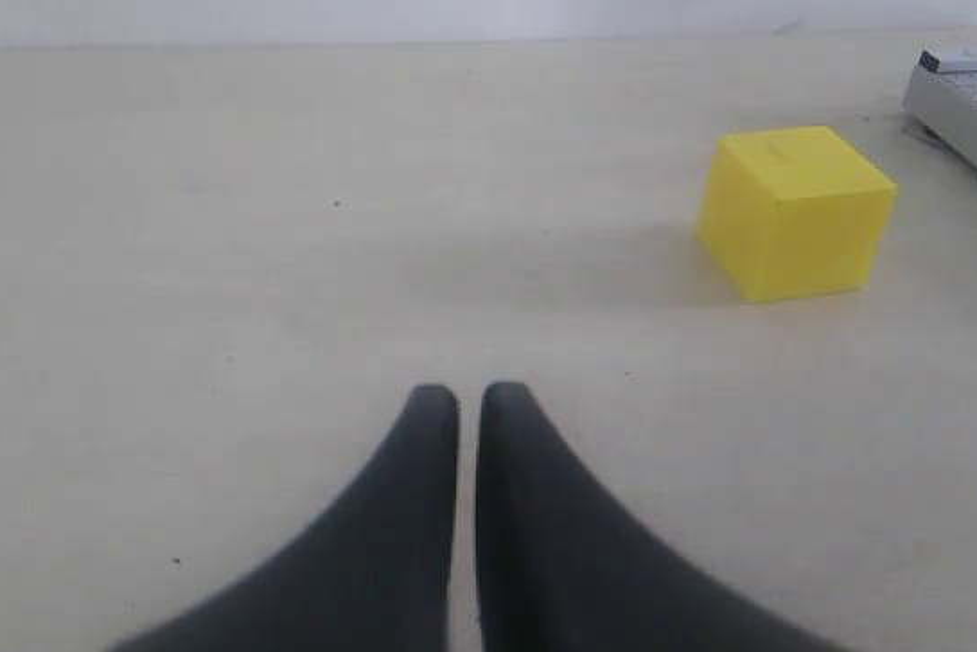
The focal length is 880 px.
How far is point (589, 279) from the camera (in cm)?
43.4
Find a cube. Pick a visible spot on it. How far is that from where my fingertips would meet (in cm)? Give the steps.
Where the fingertips would meet: pixel (490, 479), depth ≈ 12.0 cm
Cube: pixel (796, 209), depth ≈ 39.6 cm
Forward = object depth − fingertip depth = 39.6 − 12.0 = 27.6 cm
Right of the fingertips ≈ 14.0 cm
Down from the fingertips ≈ -4.7 cm
Total distance = √(forward² + right² + down²) = √(27.6² + 14.0² + (-4.7)²) = 31.3 cm
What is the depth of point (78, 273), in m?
0.428
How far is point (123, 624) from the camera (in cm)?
28.0
